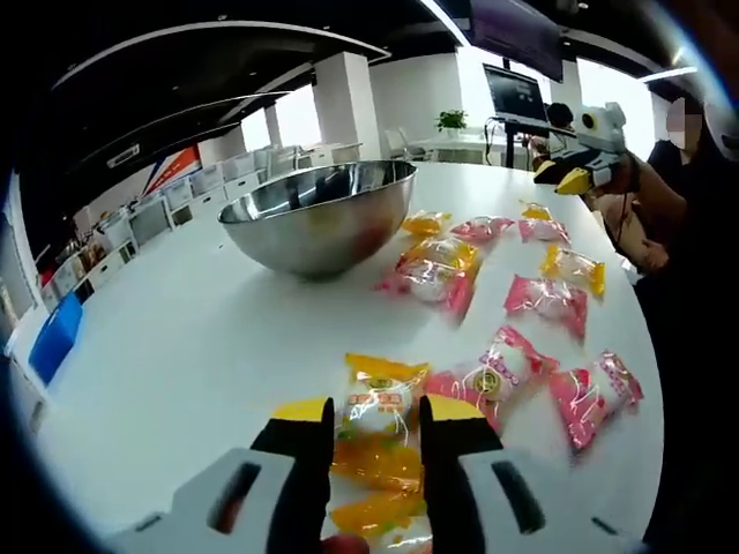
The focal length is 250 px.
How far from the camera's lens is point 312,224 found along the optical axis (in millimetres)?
151

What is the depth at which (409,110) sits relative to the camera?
12.658 ft

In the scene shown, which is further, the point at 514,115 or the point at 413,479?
the point at 514,115

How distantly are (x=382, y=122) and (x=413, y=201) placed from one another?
4.938 m

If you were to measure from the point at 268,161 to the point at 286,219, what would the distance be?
2597 millimetres

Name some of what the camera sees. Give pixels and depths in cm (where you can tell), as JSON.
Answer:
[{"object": "yellow marshmallow packet", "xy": [375, 396], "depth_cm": 11.4}, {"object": "steel bowl", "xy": [318, 214], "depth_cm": 14.7}, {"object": "blue bin", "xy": [52, 341]}, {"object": "white table", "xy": [173, 335], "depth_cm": 19.0}]

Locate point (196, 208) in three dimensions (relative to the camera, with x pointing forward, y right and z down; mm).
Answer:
(1672, -1620, -654)

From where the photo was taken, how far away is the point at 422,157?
2364mm

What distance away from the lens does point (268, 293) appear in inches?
9.08

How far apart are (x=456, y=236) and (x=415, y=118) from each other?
4.819m

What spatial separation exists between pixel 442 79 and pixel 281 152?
131.96 inches

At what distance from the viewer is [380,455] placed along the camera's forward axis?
3.61 inches

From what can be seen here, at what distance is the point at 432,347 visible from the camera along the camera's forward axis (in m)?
0.153

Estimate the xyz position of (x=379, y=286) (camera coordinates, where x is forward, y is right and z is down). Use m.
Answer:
(0.212, 0.001, 0.005)

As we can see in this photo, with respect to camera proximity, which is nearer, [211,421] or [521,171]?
[211,421]

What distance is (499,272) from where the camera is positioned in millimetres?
208

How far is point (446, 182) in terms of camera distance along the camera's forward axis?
0.496 meters

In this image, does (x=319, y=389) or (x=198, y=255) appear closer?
(x=319, y=389)
